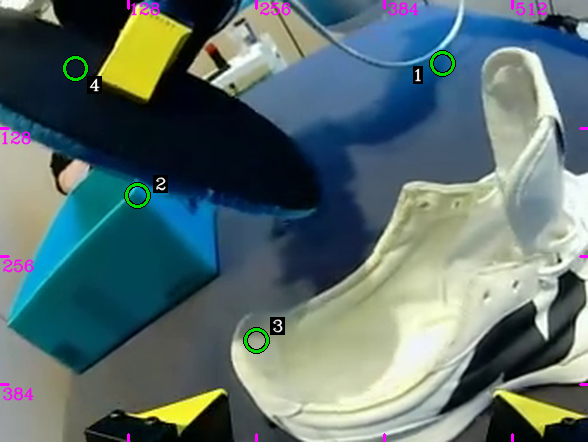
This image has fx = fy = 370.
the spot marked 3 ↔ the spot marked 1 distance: 541 mm
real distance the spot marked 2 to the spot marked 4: 254 mm
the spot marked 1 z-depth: 521 mm
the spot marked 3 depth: 159 mm
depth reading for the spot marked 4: 100 mm
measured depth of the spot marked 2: 339 mm
